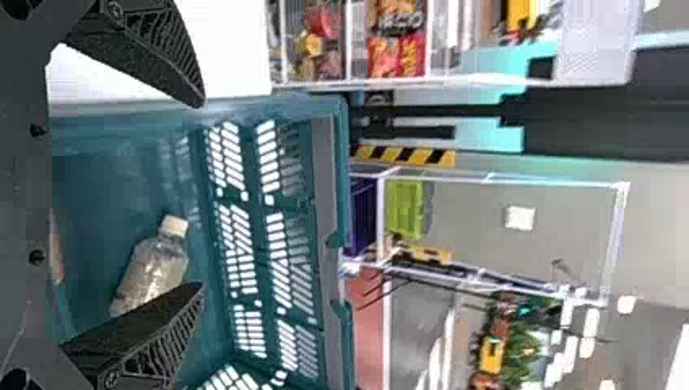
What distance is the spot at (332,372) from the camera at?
Its depth is about 495 mm.
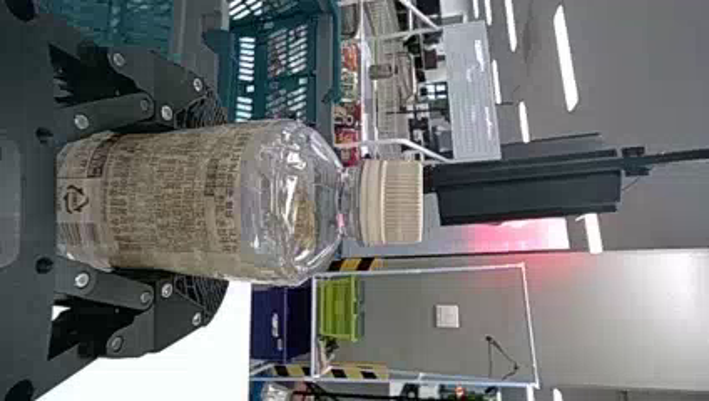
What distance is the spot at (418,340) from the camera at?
Its depth is about 2136 mm.
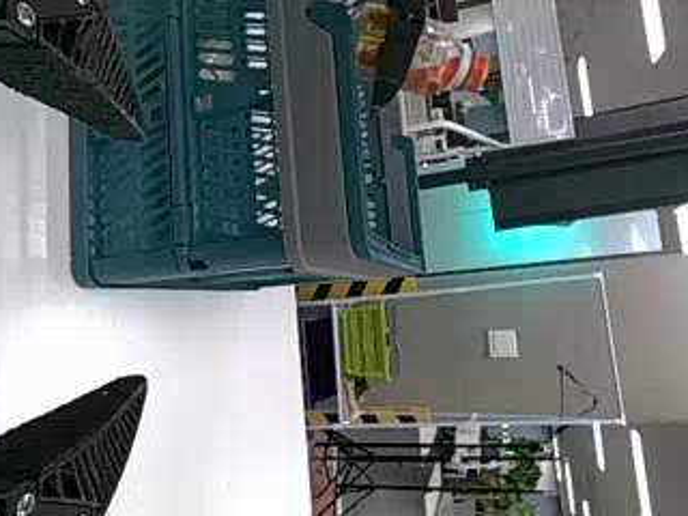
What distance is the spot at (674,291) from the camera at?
Its depth is about 2009 mm.
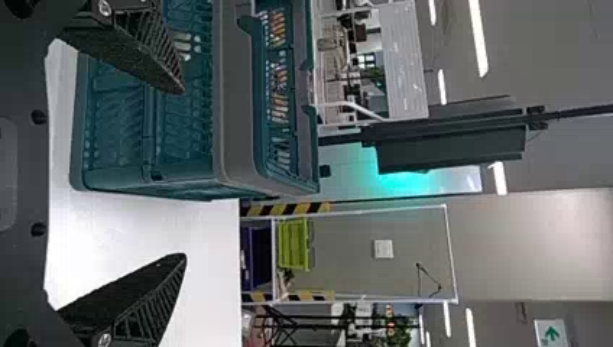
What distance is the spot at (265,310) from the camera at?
Its depth is about 2772 mm.
